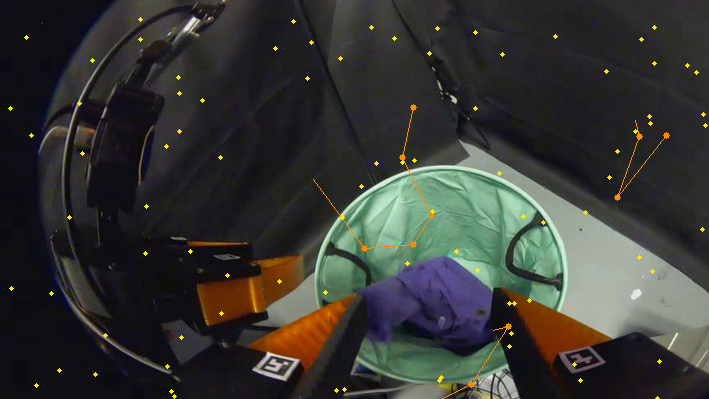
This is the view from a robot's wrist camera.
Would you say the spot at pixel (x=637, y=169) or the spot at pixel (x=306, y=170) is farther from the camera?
the spot at pixel (x=306, y=170)

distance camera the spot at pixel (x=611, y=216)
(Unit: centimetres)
approximately 69.6 cm

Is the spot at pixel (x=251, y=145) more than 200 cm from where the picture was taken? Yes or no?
no

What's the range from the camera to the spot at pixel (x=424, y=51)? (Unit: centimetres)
approximately 83.4 cm

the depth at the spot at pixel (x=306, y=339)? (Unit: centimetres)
approximately 10.8 cm

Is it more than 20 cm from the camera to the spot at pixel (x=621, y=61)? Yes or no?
yes

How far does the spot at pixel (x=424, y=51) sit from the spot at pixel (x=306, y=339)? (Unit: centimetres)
approximately 105.6 cm

